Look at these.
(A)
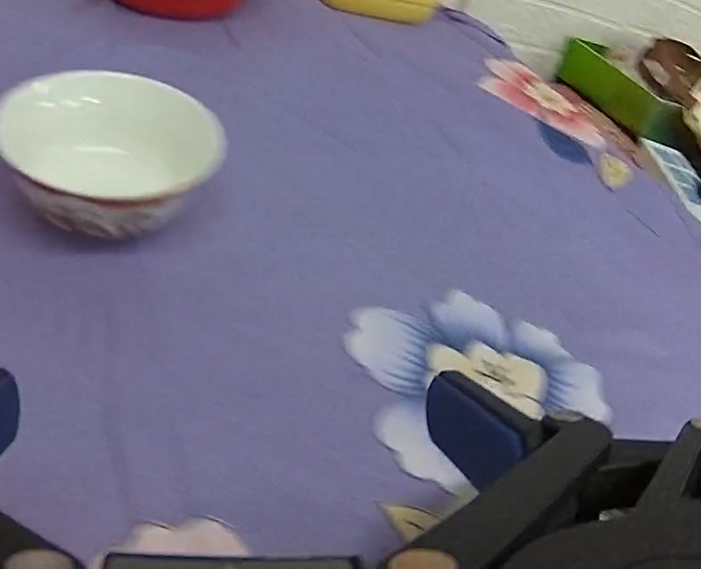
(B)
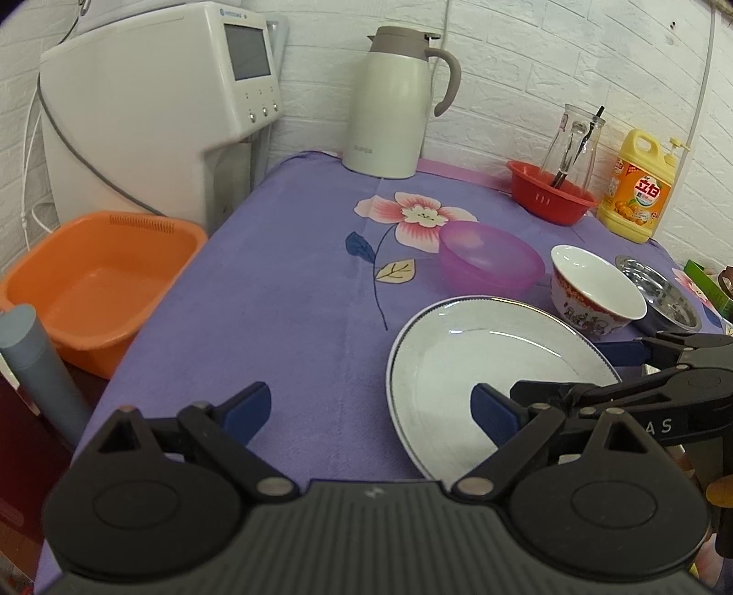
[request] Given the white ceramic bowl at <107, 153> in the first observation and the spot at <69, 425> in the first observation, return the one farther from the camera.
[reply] The white ceramic bowl at <107, 153> in the first observation is more distant.
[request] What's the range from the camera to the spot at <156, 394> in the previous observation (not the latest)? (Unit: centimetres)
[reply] I'd estimate 25.3 centimeters.
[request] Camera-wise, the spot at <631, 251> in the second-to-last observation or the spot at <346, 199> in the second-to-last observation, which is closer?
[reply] Looks like the spot at <346, 199> in the second-to-last observation.
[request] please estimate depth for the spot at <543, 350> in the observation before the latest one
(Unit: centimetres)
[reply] 34.6 centimeters or so.
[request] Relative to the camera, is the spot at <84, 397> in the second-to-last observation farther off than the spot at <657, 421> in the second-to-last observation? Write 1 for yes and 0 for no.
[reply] 0
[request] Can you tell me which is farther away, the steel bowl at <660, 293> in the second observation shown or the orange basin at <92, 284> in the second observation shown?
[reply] The orange basin, it's more distant.
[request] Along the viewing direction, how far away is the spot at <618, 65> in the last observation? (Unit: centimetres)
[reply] Estimated at 44.2 centimeters.
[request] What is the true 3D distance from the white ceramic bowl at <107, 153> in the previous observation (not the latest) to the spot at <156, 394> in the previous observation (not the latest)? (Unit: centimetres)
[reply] Roughly 14.7 centimeters in a straight line.
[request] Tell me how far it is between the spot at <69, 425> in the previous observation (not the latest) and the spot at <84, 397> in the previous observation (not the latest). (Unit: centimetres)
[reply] Roughly 1.5 centimeters in a straight line.
